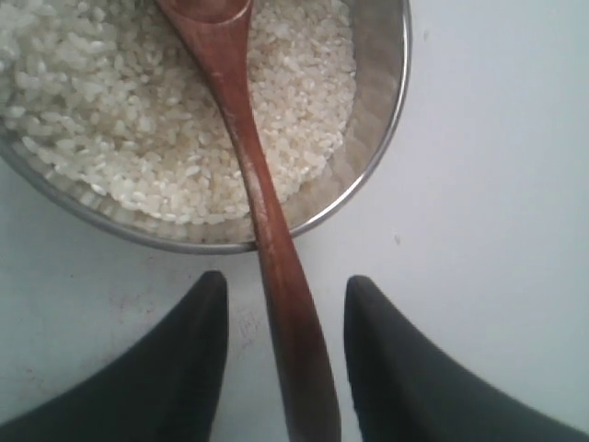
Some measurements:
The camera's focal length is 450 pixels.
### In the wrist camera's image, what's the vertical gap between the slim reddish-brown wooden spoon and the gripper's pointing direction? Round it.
The slim reddish-brown wooden spoon is 7 centimetres up.

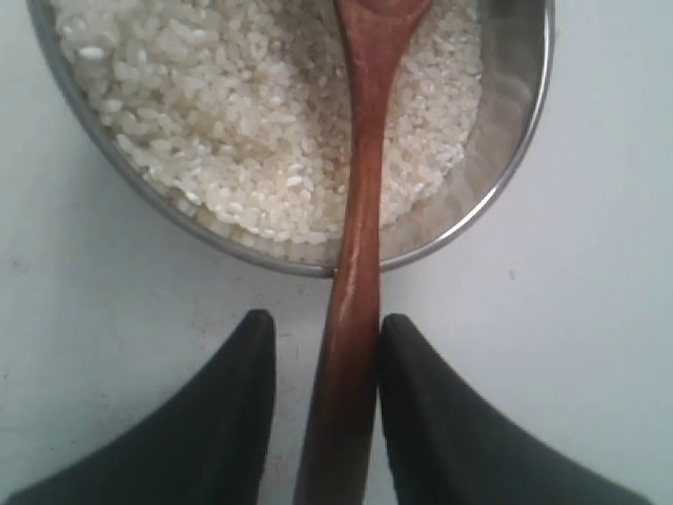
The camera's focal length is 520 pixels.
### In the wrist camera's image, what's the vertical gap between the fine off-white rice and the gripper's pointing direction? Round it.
The fine off-white rice is 7 centimetres up.

